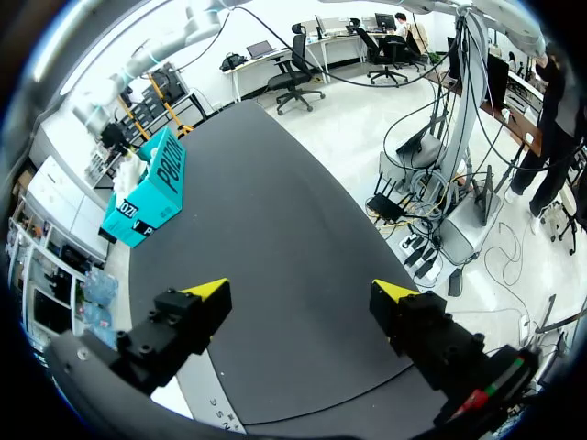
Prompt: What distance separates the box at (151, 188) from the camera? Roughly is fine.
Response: About 41 centimetres.

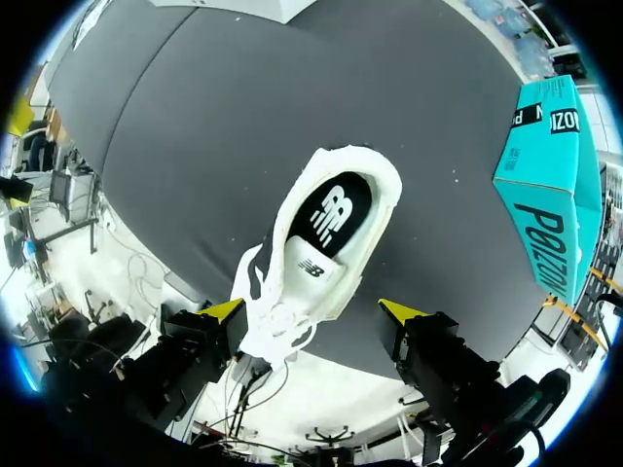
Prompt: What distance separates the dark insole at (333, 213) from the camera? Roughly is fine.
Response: About 19 centimetres.

